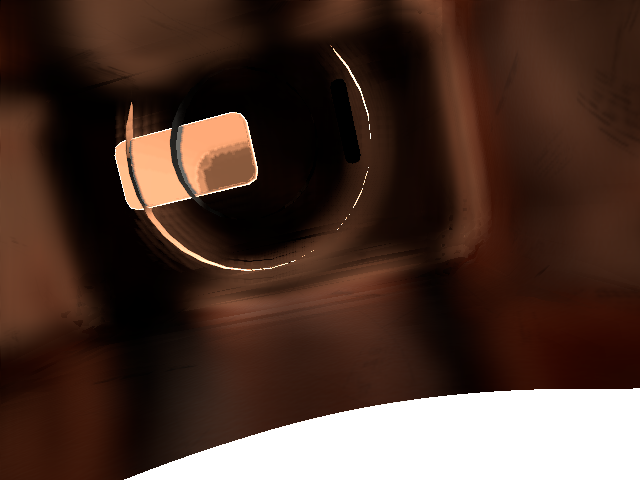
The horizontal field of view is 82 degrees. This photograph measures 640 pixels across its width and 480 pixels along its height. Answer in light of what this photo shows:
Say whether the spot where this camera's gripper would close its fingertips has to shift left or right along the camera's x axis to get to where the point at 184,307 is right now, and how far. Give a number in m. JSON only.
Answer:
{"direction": "left", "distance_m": 0.030}

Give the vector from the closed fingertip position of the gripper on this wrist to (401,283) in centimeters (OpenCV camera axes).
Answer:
(0.3, -1.1, -10.9)

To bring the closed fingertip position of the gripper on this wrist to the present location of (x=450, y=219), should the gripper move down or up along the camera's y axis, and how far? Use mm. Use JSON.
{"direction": "up", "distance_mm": 20}

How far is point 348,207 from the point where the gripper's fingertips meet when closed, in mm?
100

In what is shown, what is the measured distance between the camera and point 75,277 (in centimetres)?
6.2

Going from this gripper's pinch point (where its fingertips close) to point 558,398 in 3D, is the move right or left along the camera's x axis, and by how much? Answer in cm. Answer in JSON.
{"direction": "right", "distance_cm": 3.4}

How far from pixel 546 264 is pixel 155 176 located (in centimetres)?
5.8

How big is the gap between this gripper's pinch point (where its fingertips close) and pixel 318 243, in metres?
0.099

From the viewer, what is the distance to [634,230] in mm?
23

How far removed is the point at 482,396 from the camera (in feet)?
1.026

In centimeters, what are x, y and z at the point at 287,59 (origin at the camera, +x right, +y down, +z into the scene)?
(-0.5, -2.8, 5.8)

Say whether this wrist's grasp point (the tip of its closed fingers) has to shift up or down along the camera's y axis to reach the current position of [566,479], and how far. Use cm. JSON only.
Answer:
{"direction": "down", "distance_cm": 1.8}

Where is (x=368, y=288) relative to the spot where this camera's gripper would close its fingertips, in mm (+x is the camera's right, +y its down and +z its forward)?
(-1, -10, -107)

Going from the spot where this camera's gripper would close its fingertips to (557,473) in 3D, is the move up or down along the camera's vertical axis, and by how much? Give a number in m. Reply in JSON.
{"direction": "down", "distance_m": 0.018}

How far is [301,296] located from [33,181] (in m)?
0.047

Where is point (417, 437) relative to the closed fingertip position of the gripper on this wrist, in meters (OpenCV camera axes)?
(0.009, 0.018, -0.094)

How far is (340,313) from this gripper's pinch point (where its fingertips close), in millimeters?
117

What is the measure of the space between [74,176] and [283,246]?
38 mm

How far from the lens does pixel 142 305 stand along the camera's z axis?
6.3 cm

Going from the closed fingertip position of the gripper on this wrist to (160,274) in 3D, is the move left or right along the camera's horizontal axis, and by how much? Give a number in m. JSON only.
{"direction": "left", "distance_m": 0.036}
